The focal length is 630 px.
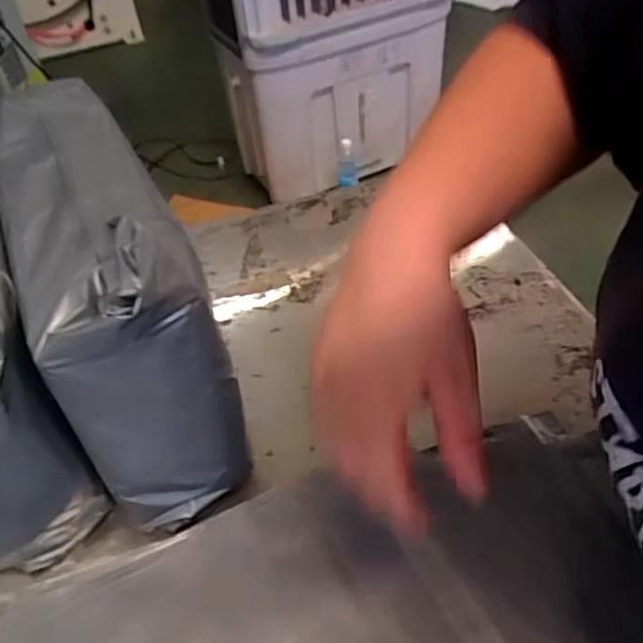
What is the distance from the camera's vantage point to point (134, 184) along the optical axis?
406 millimetres

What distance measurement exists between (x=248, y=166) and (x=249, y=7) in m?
0.79

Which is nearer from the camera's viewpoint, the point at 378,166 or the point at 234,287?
the point at 234,287

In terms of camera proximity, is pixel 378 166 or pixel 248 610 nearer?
pixel 248 610

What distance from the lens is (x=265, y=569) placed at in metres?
0.36

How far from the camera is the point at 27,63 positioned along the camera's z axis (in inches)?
60.06

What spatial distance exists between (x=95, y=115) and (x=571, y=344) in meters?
0.41

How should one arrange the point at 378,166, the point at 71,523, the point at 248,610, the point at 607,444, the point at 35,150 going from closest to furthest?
1. the point at 607,444
2. the point at 248,610
3. the point at 71,523
4. the point at 35,150
5. the point at 378,166

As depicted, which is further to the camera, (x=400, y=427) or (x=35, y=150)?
(x=35, y=150)

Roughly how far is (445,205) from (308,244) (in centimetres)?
31.7

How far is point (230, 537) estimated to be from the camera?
0.37m

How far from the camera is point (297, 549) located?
0.37m

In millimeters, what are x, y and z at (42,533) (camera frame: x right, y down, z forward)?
(-171, 130, 384)

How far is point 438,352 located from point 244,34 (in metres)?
1.85

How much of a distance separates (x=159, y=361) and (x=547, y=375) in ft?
0.98

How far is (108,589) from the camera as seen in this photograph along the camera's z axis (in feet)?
1.17

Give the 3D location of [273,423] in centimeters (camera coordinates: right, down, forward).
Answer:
(-3.6, 7.5, 46.3)

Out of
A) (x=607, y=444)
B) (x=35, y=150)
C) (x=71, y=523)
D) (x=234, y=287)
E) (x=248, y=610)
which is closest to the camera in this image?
(x=607, y=444)

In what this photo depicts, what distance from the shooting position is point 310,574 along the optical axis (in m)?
0.36

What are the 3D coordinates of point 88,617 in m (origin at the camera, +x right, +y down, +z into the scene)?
(-0.128, 0.163, 0.344)

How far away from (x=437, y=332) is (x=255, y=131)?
216.3 centimetres

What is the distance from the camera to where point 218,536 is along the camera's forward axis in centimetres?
37.2

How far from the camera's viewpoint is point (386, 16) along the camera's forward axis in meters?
2.49
